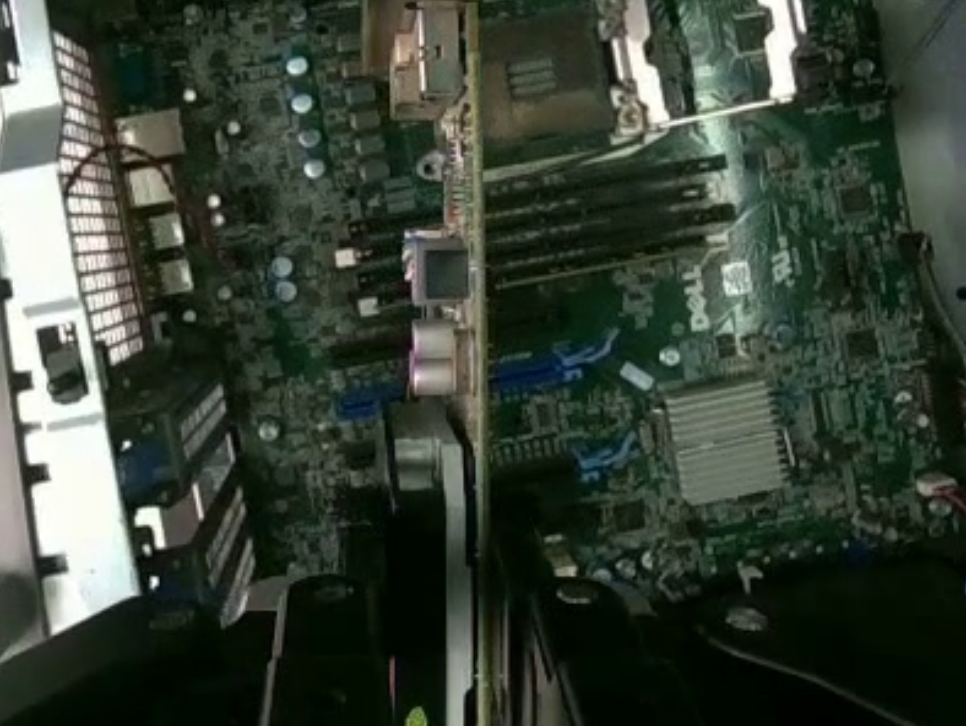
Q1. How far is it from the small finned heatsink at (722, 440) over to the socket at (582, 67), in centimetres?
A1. About 16.0 centimetres.

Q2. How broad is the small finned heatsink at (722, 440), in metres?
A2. 0.043 metres

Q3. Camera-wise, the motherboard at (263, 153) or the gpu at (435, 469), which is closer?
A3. The closer one is the gpu.

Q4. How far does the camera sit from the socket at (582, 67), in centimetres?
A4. The depth is 38.6 centimetres.

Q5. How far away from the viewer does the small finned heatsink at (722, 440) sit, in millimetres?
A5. Close to 387 millimetres.

